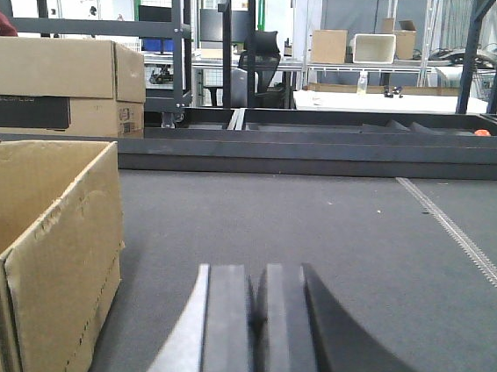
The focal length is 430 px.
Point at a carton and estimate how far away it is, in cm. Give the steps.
Position in the image: (33, 85)
Edge pixels: (55, 133), (59, 39)
Size in pixels = √((59 - 55)² + (133 - 39)²) = 94 px
Real size ≈ 21.5 cm
Depth = focal length × real size / size in pixels = 430 × 21.5 / 94 = 98.4 cm
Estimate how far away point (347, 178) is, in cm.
101.4
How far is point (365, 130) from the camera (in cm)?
169.6
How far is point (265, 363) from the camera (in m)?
0.078
